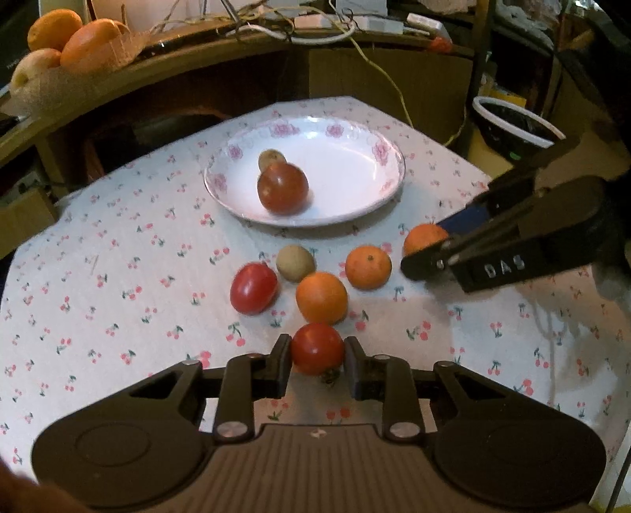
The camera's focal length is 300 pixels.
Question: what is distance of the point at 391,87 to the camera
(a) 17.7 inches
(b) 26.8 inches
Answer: (a) 17.7 inches

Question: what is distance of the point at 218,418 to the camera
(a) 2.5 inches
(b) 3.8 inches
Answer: (a) 2.5 inches

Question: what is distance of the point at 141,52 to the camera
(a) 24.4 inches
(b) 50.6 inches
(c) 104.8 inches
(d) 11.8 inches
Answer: (d) 11.8 inches

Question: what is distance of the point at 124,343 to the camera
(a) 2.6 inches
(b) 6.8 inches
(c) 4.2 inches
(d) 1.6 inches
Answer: (b) 6.8 inches

